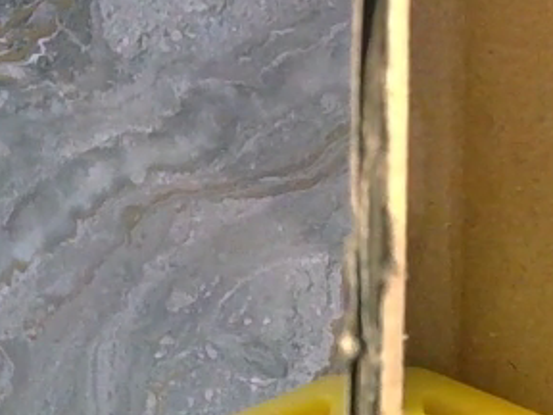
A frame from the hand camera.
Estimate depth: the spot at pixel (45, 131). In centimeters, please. Approximately 28.0 centimeters.
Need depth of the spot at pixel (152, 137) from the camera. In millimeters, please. It's about 267 millimeters away.
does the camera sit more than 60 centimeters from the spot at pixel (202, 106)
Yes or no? No
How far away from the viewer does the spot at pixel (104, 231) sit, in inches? Looks like 11.0 inches.
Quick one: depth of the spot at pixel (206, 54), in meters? Looks like 0.255 meters.
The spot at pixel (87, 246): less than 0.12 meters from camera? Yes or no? No
